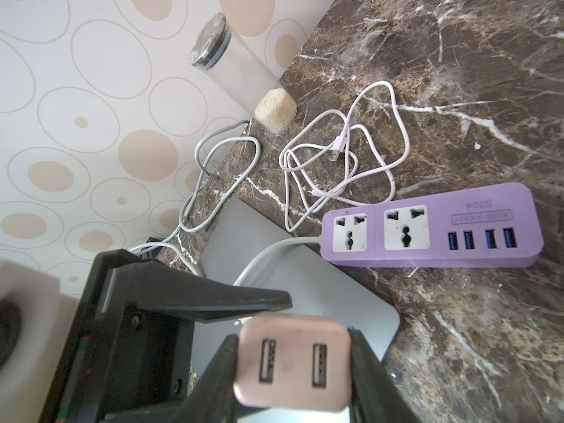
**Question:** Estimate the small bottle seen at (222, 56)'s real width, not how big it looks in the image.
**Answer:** 6 cm

